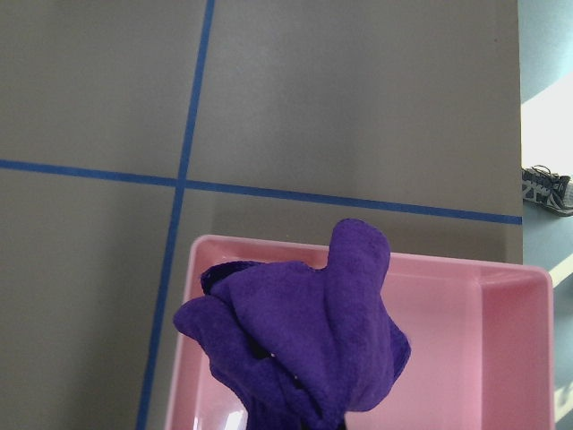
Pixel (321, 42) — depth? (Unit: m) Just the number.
0.519

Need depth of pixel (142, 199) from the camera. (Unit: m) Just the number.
0.465

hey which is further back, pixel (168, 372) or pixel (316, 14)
pixel (316, 14)

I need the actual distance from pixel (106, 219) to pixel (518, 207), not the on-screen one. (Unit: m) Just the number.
0.477

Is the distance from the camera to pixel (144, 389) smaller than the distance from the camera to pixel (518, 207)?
yes

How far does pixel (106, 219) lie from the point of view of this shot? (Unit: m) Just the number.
0.458

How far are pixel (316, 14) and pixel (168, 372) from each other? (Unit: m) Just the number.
0.458

